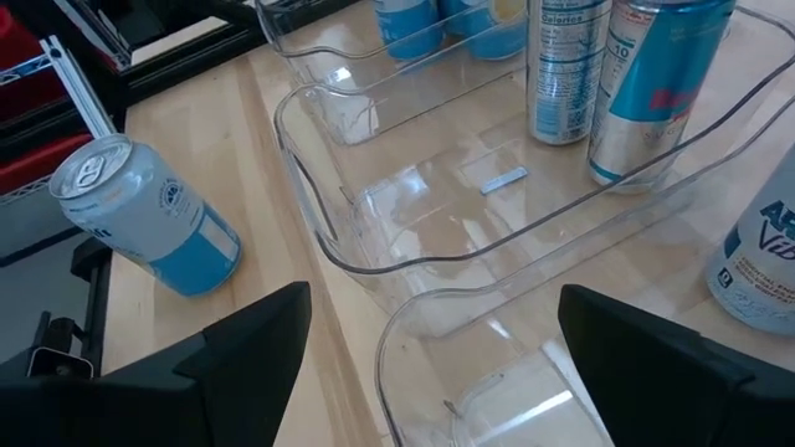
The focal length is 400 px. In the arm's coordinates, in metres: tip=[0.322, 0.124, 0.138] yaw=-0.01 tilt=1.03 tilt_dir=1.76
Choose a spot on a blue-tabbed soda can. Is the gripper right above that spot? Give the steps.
Blue-tabbed soda can: pixel (119, 191)
Going straight down, the gripper lands at: (501, 409)
Gap right in the picture ≈ -0.198 m
Gap up in the picture ≈ 0.109 m
Picture right, in the arm's axes = (cos(yaw), sin(yaw)) = (cos(-0.01), sin(-0.01)) = (1.000, -0.010)
Picture up, in the arm's axes = (-sin(yaw), cos(yaw)) = (0.010, 1.000)
Move = gap right × picture right + gap up × picture up = -0.198 × (1.000, -0.010) + 0.109 × (0.010, 1.000) = (-0.197, 0.111) m
Goal = tip + move = (0.322, 0.124) + (-0.197, 0.111) = (0.125, 0.235) m
Distance to move = √((-0.197)² + 0.111²) = 0.226 m
Lined up (within 0.02 m)? 0.226 ≥ 0.02, so no
